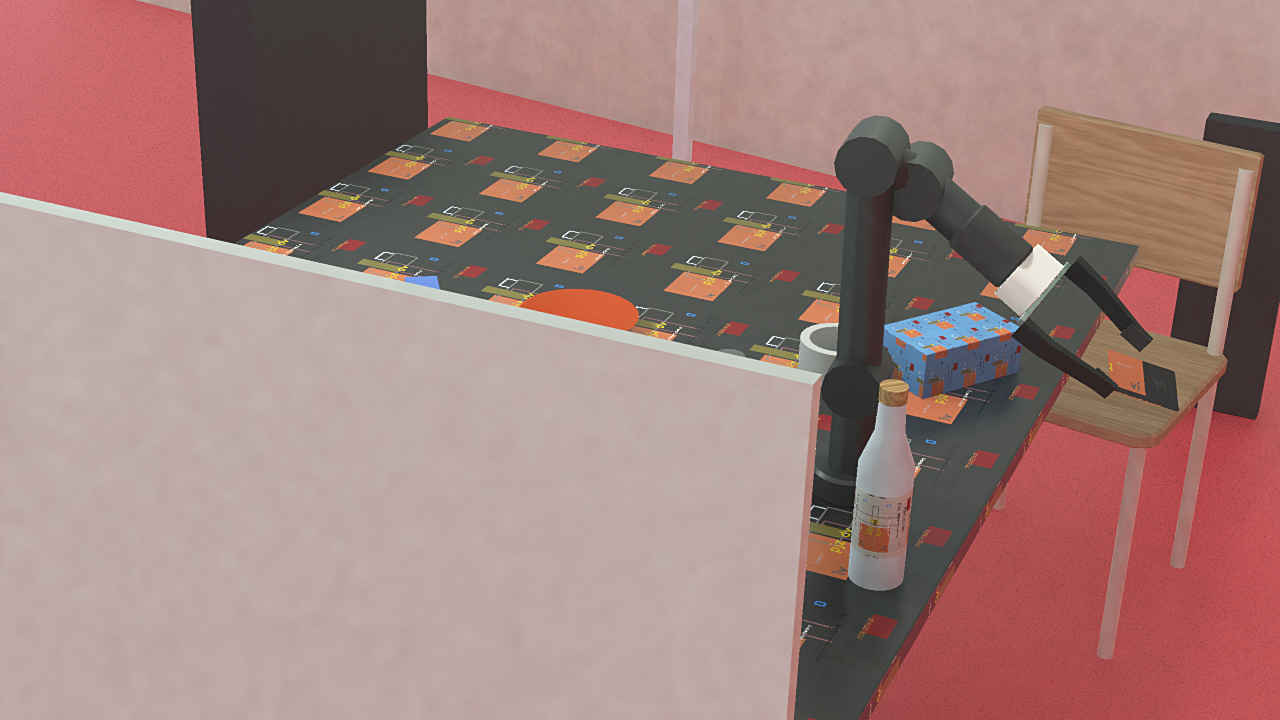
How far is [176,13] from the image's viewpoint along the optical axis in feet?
22.93

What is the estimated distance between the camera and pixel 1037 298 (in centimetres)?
214.9

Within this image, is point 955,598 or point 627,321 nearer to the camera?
point 627,321

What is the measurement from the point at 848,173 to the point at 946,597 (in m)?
1.80

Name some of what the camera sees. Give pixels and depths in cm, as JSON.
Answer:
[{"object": "box", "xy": [952, 349], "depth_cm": 255.4}]

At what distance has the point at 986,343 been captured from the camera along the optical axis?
258.4 centimetres

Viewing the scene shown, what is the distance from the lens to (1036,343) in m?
2.13

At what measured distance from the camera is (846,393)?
2251 millimetres

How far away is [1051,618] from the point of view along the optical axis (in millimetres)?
3728

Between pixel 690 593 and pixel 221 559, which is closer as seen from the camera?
pixel 690 593

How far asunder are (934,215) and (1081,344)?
635 millimetres

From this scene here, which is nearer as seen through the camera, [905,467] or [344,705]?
[344,705]

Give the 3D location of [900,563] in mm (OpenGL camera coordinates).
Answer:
(279, -218, -2148)

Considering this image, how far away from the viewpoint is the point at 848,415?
2262 mm

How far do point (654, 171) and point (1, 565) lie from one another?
152.7cm

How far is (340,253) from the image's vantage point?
2.92 m

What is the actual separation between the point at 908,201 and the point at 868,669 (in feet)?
1.68

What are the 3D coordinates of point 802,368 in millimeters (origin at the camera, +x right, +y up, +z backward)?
(210, -11, -2600)
